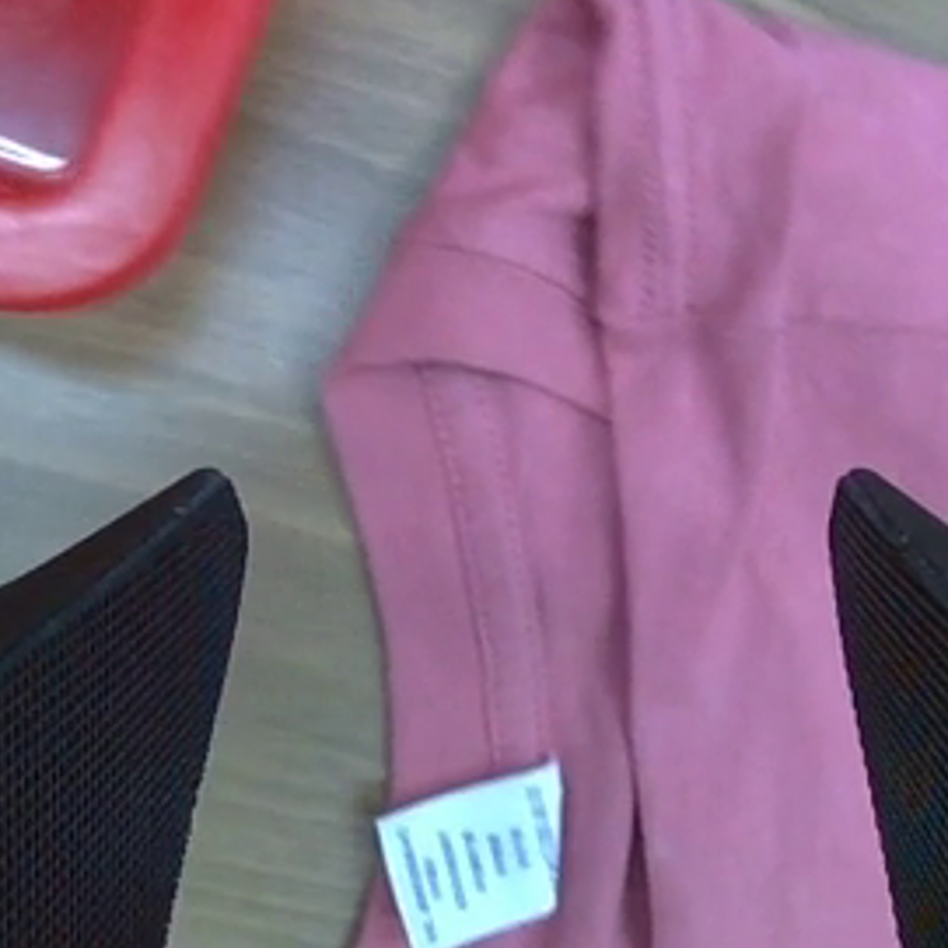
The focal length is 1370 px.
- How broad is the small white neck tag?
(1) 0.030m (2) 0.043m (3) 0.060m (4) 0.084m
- (1)
